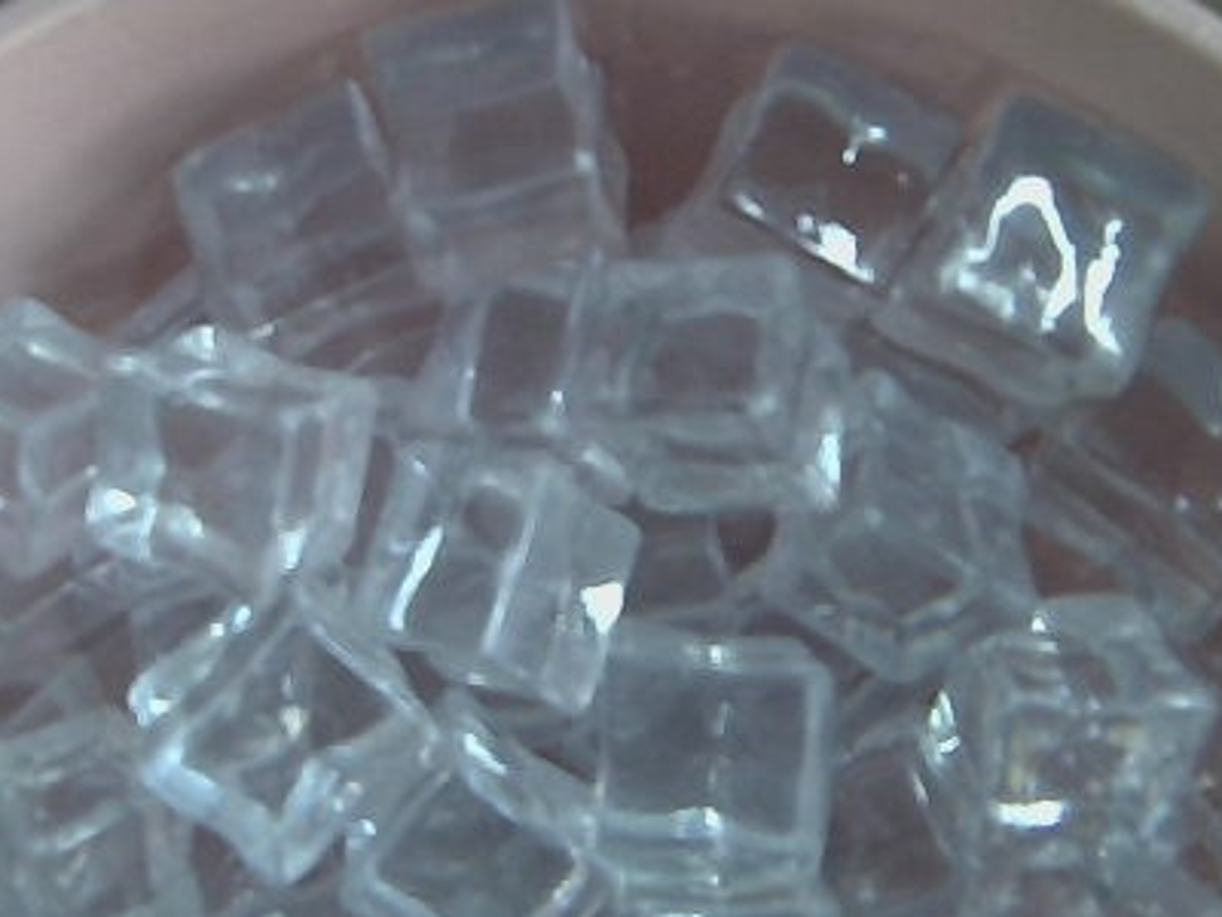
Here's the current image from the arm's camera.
I'm curious how wide the ice at (x=1031, y=279) is. No need to be exact.

1 inch

